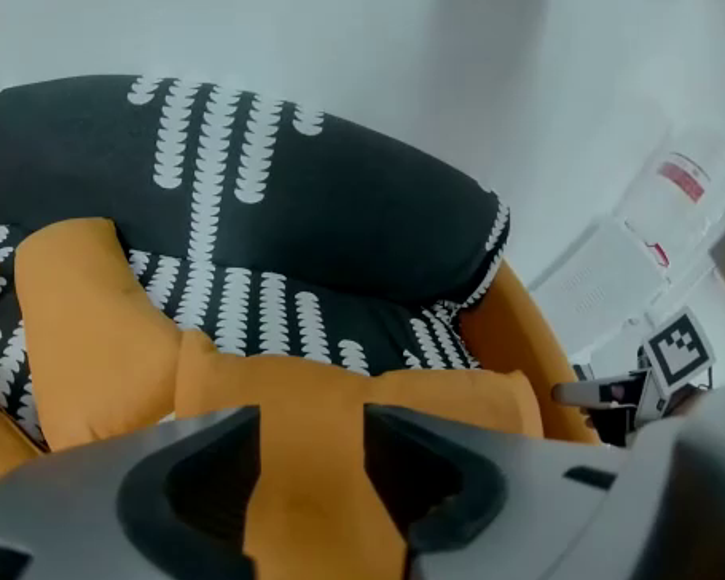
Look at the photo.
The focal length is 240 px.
<question>Guess how far pixel 415,258 is from the lens. Answer in centimeters.</question>
<answer>47.9 centimeters</answer>
<question>Work out how far pixel 443,341 is from the camera's viewpoint. Answer in centimeters.</question>
<answer>52.1 centimeters</answer>
<question>Quick one: pixel 504,182 or pixel 123,176, which is farther out from the camera?</question>
<answer>pixel 504,182</answer>
<question>how far away is pixel 289,83 from the camera in this shot
Answer in centimeters.</question>
<answer>28.7 centimeters</answer>
<question>Looking at this photo, what's the depth of pixel 408,244? Answer in centimeters.</question>
<answer>45.8 centimeters</answer>
<question>need distance pixel 408,244 to pixel 415,258
Answer in centimeters.</question>
<answer>3.6 centimeters</answer>
